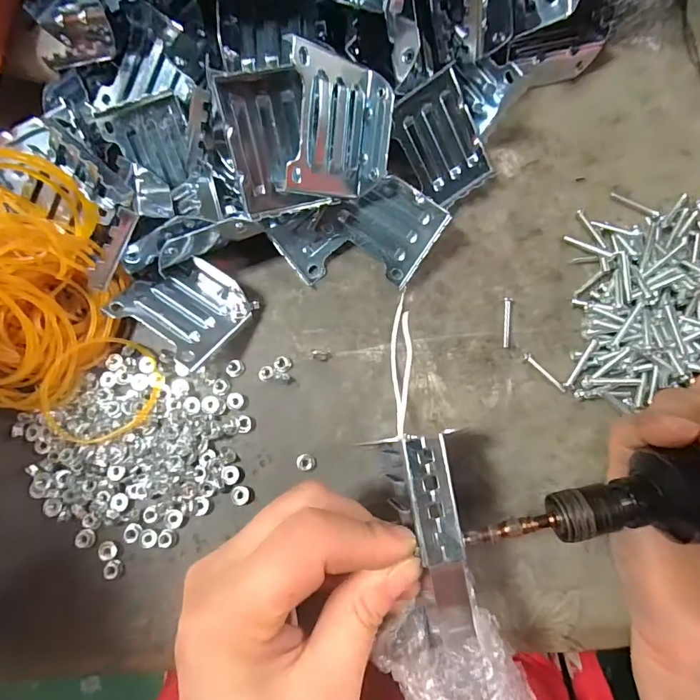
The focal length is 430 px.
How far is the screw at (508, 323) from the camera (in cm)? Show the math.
Edge pixels: (508, 297), (507, 349)
Actual span ≈ 2.8 cm
Span in the image = √((508 - 507)² + (349 - 297)²) = 52 px
Distance = focal length · actual span / span in the image = 430 · 2.8 / 52 = 23.2 cm
